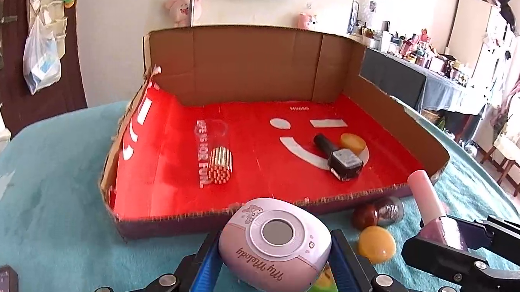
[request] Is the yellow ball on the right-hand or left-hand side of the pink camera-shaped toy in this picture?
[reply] right
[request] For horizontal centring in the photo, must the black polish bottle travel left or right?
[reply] left
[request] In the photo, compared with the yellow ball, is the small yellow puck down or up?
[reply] up
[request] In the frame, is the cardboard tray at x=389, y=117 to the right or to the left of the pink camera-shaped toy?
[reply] right
